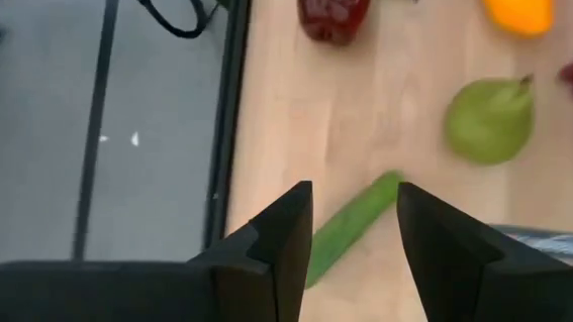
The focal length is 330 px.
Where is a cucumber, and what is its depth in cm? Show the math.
Pixel: (351, 221)
Edge pixels: (336, 214), (360, 237)
Size in pixels = sqrt((360 - 336)**2 + (237 - 214)**2) = 33 px
Actual size ~ 3.3 cm
Depth = focal length * actual size / size in pixels = 330 * 3.3 / 33 = 33.0 cm
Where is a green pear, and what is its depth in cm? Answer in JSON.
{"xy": [490, 111], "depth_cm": 26.2}
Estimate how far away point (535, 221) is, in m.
0.316
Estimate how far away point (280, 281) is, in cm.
6.3
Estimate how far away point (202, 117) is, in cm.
137.8
